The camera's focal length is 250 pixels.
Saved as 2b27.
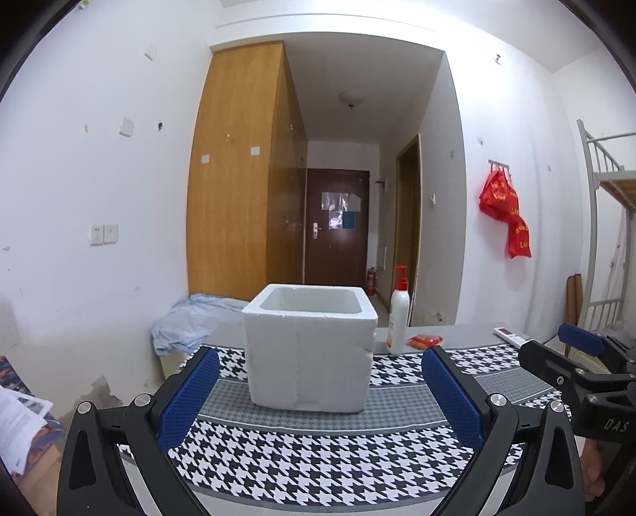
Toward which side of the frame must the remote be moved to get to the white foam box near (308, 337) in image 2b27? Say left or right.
left

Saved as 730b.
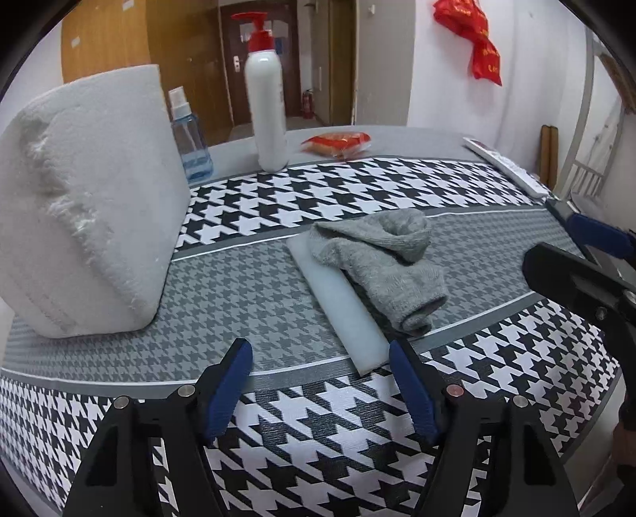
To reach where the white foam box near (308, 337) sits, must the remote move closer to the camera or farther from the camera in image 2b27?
closer

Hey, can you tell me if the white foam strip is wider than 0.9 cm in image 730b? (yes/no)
yes

